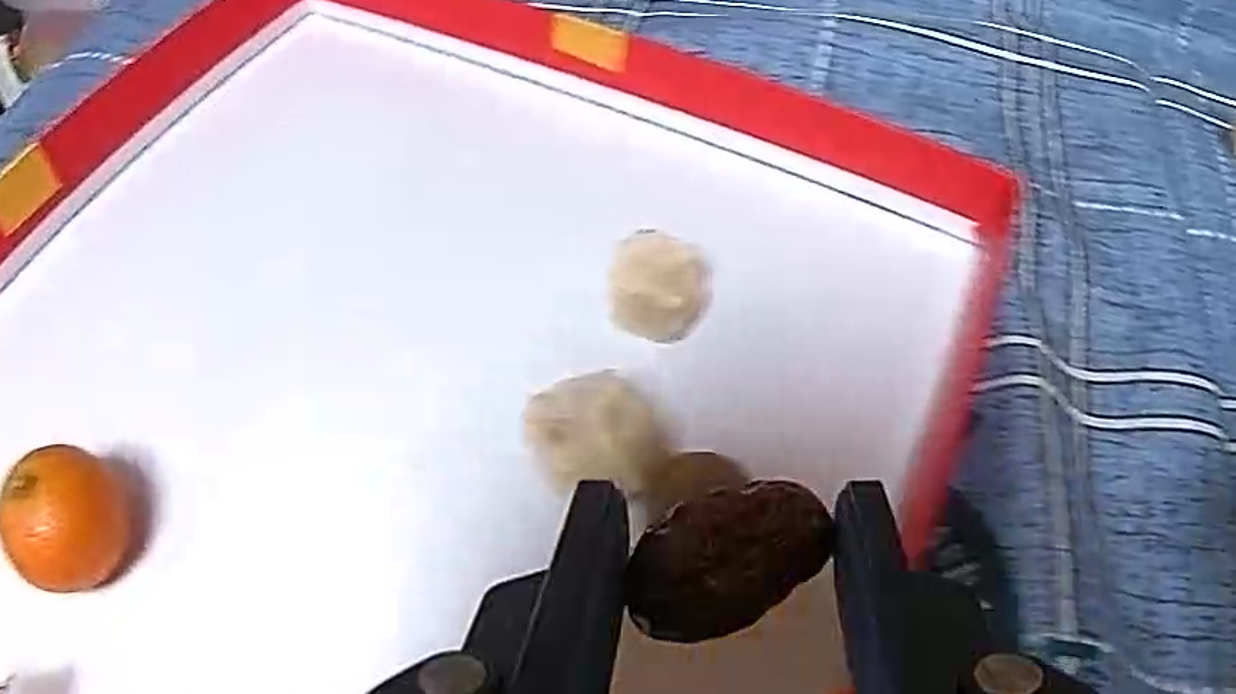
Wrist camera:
Which side of the orange fruit at (x=66, y=521), left or right in the camera view, faces away from the dark wrinkled date?
A. left B. right
A. left
Turning the photo upside down by flipping it top to bottom, on which side would the blue checked cloth at (x=1228, y=370) appear, right or left?
A. left B. right
B. right
If this photo were printed on thin paper and viewed from the back against a light, which side would the blue checked cloth at (x=1228, y=370) be on, right or left?
A. left B. right
A. left
A tool is carried from the dark wrinkled date straight over to the orange fruit at (x=66, y=521). Does it head right or left in the picture?
A. left B. right
A. left
